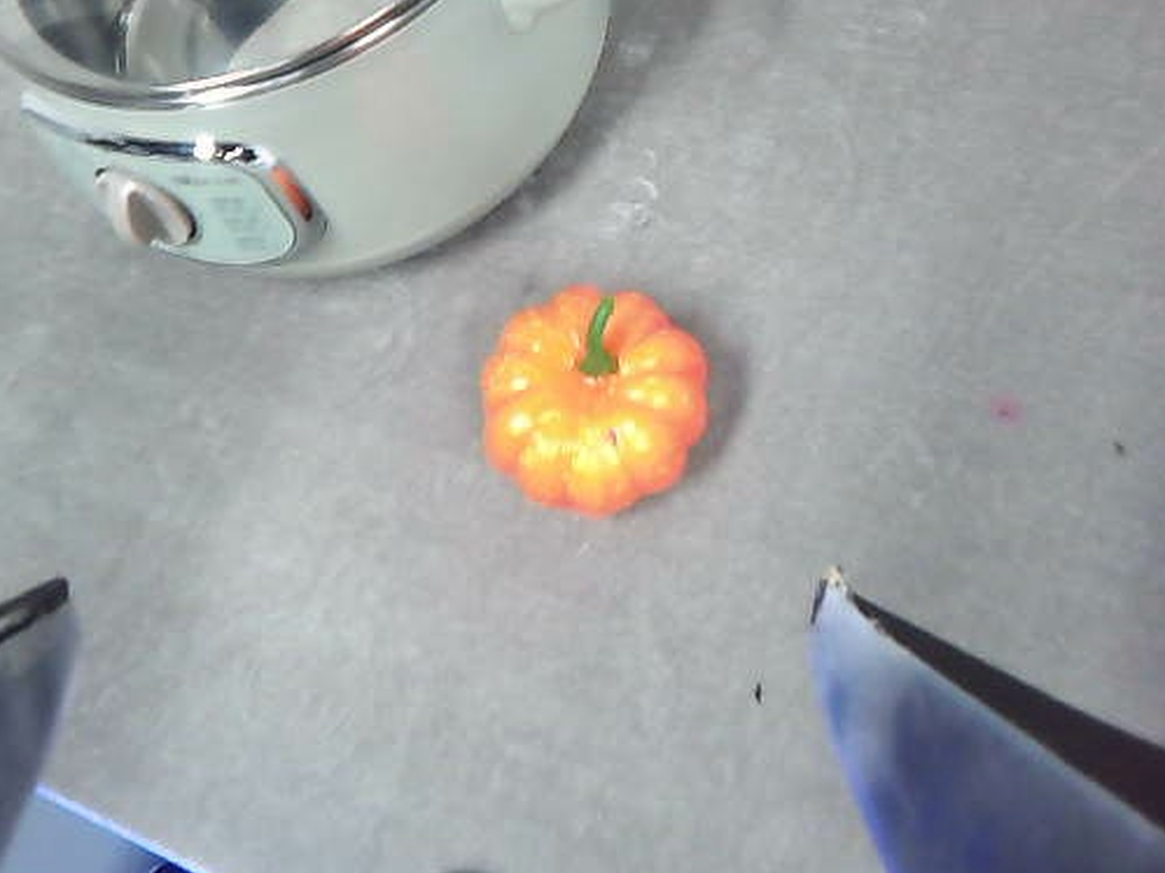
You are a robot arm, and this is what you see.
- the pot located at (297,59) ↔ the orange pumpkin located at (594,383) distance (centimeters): 14.5
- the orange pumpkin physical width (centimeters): 7.7
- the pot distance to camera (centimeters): 33.4
